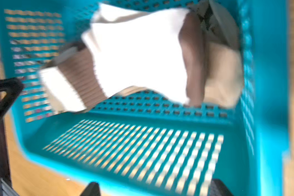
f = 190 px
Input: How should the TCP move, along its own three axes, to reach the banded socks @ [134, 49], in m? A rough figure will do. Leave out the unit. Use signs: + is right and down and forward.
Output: -0.02, -0.03, 0.13
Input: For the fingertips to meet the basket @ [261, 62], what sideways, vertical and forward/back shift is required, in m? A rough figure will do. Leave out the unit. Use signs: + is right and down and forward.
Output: 0.06, -0.05, 0.04
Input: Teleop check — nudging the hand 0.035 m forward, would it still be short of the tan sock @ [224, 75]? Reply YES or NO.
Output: YES
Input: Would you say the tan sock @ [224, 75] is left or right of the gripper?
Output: right
